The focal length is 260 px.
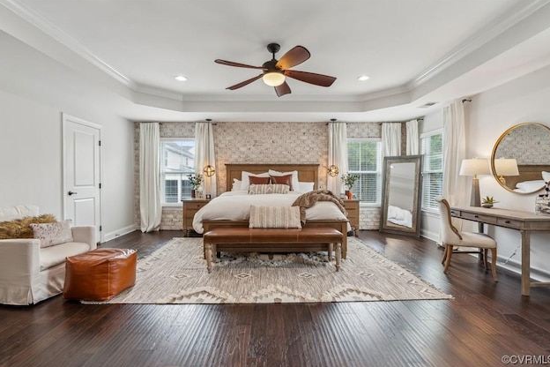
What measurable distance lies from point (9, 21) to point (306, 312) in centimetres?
387

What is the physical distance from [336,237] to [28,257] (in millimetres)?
3234

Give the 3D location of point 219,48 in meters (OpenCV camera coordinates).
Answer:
(-0.72, -1.72, 3.33)

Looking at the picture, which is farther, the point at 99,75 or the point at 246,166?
the point at 246,166

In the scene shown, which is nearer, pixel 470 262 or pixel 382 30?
pixel 382 30

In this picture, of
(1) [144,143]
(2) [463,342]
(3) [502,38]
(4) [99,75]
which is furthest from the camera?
(1) [144,143]

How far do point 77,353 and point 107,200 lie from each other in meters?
4.08

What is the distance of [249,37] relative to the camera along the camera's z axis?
10.0 feet

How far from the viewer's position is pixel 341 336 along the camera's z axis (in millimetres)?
2018

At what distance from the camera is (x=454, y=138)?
4427 mm

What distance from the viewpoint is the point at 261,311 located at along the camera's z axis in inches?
94.0

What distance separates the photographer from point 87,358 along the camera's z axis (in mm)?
1775

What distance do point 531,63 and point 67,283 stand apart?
18.6 feet

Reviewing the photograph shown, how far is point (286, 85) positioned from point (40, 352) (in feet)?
11.4

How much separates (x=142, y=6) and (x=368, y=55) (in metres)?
2.73

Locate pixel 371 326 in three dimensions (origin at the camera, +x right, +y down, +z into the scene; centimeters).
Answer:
(79, 118, 215)

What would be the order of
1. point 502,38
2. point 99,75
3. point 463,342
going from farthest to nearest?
point 99,75 > point 502,38 > point 463,342

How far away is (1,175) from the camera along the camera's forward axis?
3.18m

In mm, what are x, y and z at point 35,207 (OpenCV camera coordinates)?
(-3008, 304, 3272)

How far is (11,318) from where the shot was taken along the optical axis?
2.28 meters

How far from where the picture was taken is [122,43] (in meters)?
3.19

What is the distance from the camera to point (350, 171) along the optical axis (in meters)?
6.45

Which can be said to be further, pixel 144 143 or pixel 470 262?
pixel 144 143
